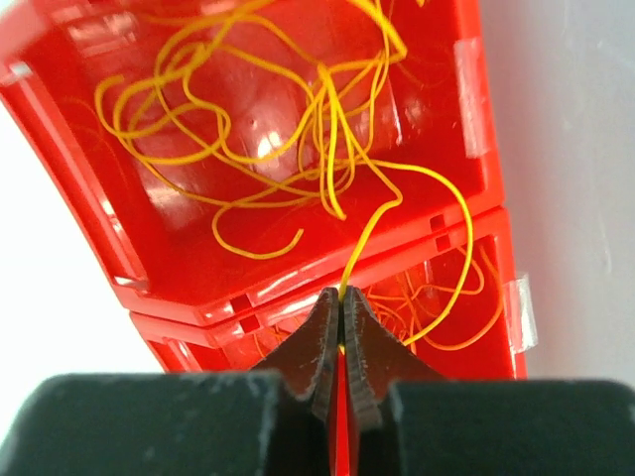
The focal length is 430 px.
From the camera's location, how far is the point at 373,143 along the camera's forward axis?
23.2 cm

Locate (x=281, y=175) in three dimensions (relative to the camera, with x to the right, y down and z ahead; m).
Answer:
(-0.019, -0.034, 0.232)

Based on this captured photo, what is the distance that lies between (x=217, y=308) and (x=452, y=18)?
0.143 metres

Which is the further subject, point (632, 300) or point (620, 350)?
point (620, 350)

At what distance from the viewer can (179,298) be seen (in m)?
0.179

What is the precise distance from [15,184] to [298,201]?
5.26 inches

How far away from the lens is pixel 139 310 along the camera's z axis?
0.651 ft

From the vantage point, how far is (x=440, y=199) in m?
0.188

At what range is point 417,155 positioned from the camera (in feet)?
0.727

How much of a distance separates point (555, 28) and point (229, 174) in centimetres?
15.9

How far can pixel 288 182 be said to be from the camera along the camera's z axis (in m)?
0.234

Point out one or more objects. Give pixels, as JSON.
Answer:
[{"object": "cables", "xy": [331, 149]}]

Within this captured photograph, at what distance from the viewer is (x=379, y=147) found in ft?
0.767

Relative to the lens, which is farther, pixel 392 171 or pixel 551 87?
pixel 392 171

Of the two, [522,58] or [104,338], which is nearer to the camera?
[522,58]

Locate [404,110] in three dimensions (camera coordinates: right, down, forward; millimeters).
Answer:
(45, -66, 220)

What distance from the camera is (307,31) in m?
0.206

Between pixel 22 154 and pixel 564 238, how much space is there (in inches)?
10.17
